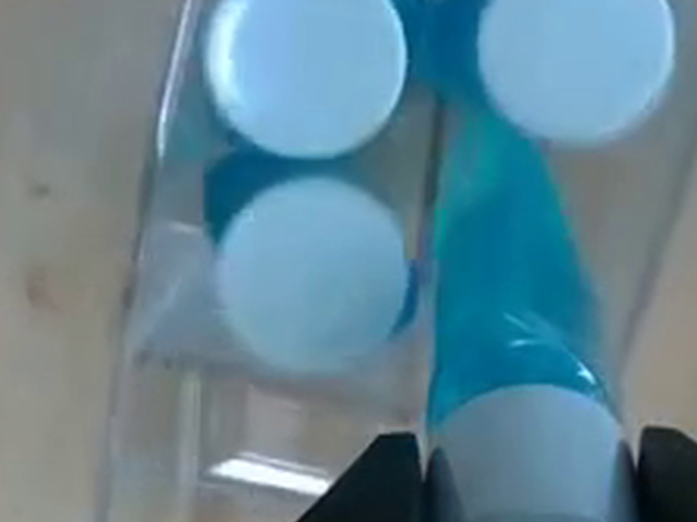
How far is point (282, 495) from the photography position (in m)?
0.23

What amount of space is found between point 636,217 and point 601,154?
0.02m

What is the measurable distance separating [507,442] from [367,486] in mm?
14

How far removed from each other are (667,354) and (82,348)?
12.8 cm

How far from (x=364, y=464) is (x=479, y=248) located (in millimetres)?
38

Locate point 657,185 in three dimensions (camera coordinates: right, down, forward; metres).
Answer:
(0.067, -0.016, 0.215)

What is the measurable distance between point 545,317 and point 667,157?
0.11m

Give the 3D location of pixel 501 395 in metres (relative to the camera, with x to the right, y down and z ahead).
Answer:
(0.016, 0.013, 0.101)

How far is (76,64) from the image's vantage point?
0.690 feet

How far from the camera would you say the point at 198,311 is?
0.22 meters

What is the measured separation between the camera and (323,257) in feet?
0.39

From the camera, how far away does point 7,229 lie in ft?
0.71

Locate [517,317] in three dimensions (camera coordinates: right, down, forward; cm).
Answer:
(1.9, 0.6, 11.3)

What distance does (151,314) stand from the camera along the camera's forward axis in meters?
0.22

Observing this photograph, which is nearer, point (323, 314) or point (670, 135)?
point (323, 314)

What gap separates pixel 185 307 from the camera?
0.724 ft

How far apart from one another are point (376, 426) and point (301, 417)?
0.055 ft

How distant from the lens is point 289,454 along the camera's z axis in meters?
0.23

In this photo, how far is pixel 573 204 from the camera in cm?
21.6
